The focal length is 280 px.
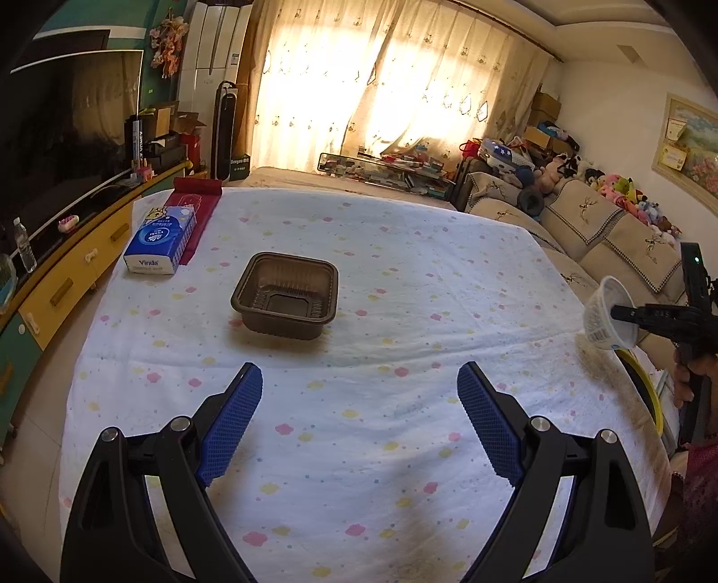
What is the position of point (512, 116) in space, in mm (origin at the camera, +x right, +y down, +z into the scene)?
(1624, -1874, 2093)

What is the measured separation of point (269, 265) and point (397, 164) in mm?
2462

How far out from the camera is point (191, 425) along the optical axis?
0.065 metres

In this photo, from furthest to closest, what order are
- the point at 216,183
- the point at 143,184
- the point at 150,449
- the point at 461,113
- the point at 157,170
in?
the point at 461,113 > the point at 157,170 > the point at 143,184 > the point at 216,183 > the point at 150,449

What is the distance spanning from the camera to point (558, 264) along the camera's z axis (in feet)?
3.772

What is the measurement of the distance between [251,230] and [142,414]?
0.213 meters

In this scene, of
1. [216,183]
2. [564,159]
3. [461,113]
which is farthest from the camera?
[461,113]

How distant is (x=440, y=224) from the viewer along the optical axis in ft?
1.224

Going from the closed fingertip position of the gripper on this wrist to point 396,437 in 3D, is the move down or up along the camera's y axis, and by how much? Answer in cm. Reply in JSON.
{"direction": "down", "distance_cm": 5.0}

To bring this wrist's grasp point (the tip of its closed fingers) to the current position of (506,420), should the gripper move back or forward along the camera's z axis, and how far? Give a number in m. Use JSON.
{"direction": "back", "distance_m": 0.059}

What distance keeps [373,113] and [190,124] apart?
5.456 ft

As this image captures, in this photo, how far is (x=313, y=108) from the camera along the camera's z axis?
2167mm

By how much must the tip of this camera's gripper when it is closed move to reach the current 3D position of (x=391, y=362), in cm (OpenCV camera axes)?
(2.5, 1.3, 6.1)

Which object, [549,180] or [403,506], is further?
[549,180]

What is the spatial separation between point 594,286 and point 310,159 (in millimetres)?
2569

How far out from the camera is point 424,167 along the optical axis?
2.357 meters

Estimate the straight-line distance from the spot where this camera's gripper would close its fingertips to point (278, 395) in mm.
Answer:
57

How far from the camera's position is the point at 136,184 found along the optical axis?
1.104 meters

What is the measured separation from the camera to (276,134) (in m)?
2.289

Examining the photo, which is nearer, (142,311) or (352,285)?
(142,311)

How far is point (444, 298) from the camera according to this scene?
0.266m

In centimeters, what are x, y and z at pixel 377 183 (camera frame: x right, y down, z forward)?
(18.6, -99.7, 231.8)

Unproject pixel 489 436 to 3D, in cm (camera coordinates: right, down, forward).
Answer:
(4.5, 4.8, 7.8)

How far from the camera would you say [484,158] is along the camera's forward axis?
79.82 inches

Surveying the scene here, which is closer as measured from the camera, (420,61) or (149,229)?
(149,229)

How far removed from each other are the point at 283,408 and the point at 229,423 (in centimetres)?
7.2

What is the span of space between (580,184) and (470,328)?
2329mm
